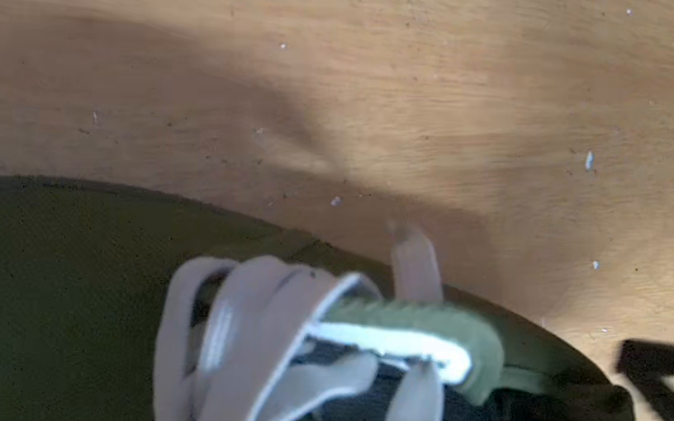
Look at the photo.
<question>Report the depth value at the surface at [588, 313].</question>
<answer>~27.7 cm.</answer>
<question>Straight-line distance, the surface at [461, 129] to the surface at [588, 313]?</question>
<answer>~10.7 cm.</answer>
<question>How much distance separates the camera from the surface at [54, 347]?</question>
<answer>~11.5 cm.</answer>
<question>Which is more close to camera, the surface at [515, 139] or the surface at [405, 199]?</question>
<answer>The surface at [405, 199].</answer>
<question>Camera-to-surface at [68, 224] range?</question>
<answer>~12.7 cm.</answer>
